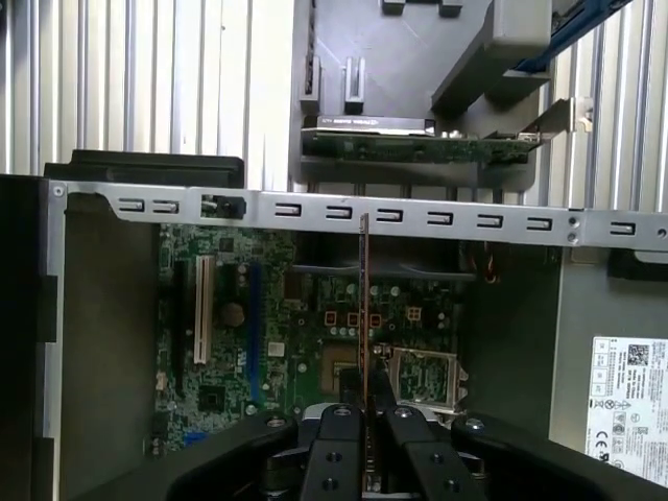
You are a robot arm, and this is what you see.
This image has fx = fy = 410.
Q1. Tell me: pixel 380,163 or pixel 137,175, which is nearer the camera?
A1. pixel 137,175

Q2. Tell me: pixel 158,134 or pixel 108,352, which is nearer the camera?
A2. pixel 108,352

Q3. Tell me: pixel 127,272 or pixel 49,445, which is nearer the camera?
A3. pixel 49,445

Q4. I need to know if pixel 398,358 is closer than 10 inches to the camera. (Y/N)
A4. N

